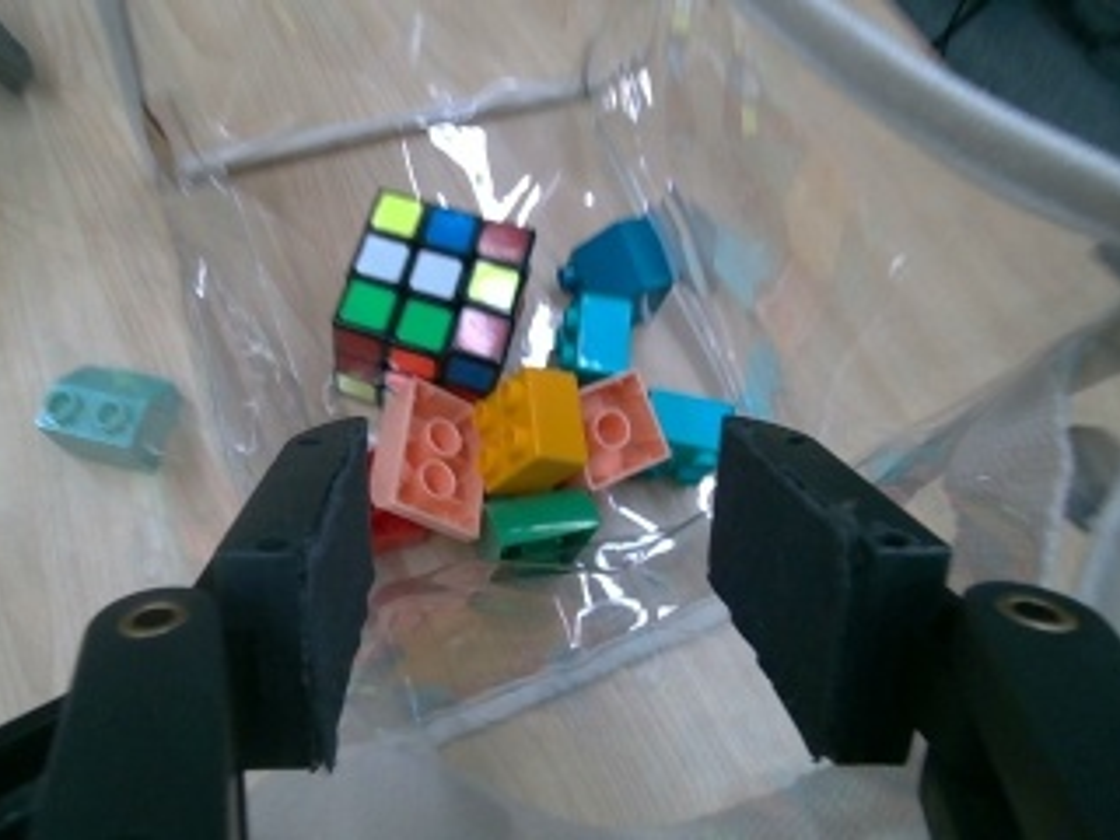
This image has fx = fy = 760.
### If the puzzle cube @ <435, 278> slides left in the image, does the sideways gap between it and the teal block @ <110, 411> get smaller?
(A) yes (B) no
(A)

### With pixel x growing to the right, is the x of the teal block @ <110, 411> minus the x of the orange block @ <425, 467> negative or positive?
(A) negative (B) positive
(A)

